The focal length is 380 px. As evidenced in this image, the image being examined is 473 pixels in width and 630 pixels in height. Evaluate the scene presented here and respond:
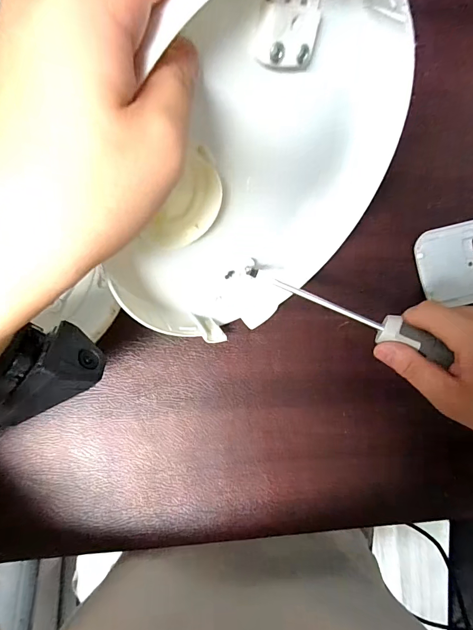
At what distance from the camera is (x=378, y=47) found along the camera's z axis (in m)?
0.21

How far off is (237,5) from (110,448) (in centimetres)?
28.0

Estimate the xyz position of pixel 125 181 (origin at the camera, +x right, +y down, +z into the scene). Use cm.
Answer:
(-3.4, -4.0, 12.4)

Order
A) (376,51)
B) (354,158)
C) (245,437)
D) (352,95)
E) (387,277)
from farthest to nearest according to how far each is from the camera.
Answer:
(387,277)
(245,437)
(354,158)
(352,95)
(376,51)

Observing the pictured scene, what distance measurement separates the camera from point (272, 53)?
18.2 centimetres

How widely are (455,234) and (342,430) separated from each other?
0.21 metres

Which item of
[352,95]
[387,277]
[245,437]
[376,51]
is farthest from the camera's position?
[387,277]

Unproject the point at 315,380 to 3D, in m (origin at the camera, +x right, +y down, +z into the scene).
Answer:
(0.068, 0.057, 0.314)

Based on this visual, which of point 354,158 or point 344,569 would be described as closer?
point 354,158

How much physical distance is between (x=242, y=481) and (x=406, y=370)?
0.520 ft

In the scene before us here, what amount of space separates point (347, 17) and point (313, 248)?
148mm

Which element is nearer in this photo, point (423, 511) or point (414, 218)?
point (423, 511)

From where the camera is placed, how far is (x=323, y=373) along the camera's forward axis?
1.031ft

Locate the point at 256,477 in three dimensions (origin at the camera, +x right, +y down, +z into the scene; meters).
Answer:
(0.017, 0.135, 0.298)

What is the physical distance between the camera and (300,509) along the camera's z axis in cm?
29.7

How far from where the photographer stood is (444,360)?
0.23 m

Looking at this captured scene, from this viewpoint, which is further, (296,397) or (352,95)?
(296,397)

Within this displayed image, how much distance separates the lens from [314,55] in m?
0.20

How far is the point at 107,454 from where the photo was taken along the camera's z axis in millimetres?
292

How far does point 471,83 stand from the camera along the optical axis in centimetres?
38.2

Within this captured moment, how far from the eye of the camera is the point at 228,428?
0.30m

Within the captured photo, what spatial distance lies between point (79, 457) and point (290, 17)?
301 mm

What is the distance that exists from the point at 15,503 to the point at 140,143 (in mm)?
277
